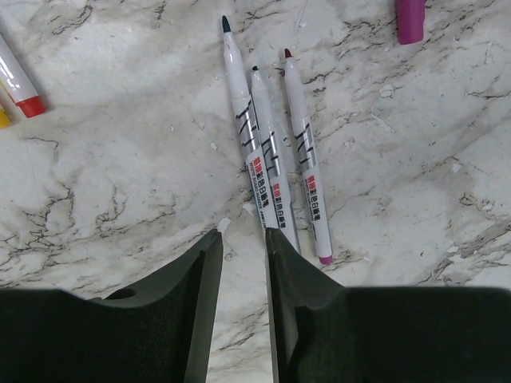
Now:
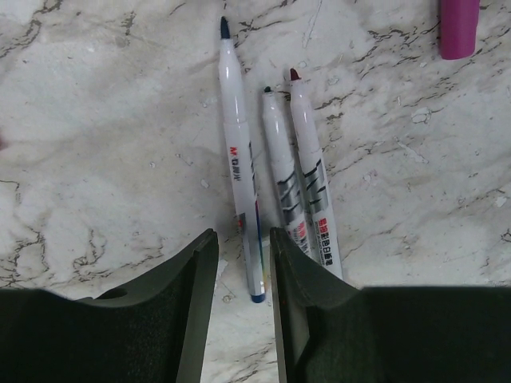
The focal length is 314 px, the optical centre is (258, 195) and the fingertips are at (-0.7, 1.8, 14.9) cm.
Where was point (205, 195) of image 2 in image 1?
[214, 156]
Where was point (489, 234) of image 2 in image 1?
[449, 198]
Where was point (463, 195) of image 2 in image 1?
[425, 161]
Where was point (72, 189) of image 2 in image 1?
[102, 149]
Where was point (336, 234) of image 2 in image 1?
[322, 192]
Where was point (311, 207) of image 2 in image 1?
[302, 166]
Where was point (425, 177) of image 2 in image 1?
[394, 144]
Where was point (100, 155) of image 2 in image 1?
[128, 119]
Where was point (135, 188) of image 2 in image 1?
[155, 149]
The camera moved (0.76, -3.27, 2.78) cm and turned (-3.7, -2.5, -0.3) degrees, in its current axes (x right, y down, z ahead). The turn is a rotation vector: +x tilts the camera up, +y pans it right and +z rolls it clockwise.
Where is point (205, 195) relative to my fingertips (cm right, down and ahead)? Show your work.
In image 1: (214, 156)
Lens distortion: small
Corrected for the turn = (214, 156) rotated by (3.7, 2.5, 0.3) degrees = (228, 135)
Shift in y = 135 - 195 = -60 px
Pixels from centre = 135 - 195 = -60 px
Depth = (focal length * move down - pixels from centre * move ahead) / shift = (314 * (-3.27) - (-60) * 2.78) / (-60) = (-1026.78 - (-166.8)) / (-60) = -859.98 / (-60) = 14.3 cm
Right of the camera = (x - centre x) * depth / focal length = (205 - 258) * 14.3 / 314 = -2.4 cm
Down from the camera = (y - centre y) * depth / focal length = (195 - 195) * 14.3 / 314 = 0.0 cm
From the fingertips = (right, down, depth) - fingertips = (-2.4, 0.0, 14.3) - (-0.7, 1.8, 14.9) = (-1.7, -1.8, -0.6) cm
Between the fingers? maybe
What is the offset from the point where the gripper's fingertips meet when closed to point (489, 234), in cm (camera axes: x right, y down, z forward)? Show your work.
In image 1: (449, 198)
Lens distortion: small
Corrected for the turn = (449, 198) rotated by (3.7, 2.5, 0.3) degrees = (469, 179)
Shift in y = 179 - 234 = -55 px
Pixels from centre = 179 - 195 = -16 px
Depth = (focal length * move down - pixels from centre * move ahead) / shift = (314 * (-3.27) - (-16) * 2.78) / (-55) = (-1026.78 - (-44.48)) / (-55) = -982.3 / (-55) = 17.9 cm
Right of the camera ~ 13.3 cm
Down from the camera ~ 2.3 cm
From the fingertips = (right, down, depth) - fingertips = (13.3, 2.3, 17.9) - (-0.7, 1.8, 14.9) = (14.0, 0.5, 3.0) cm
Between the fingers? no
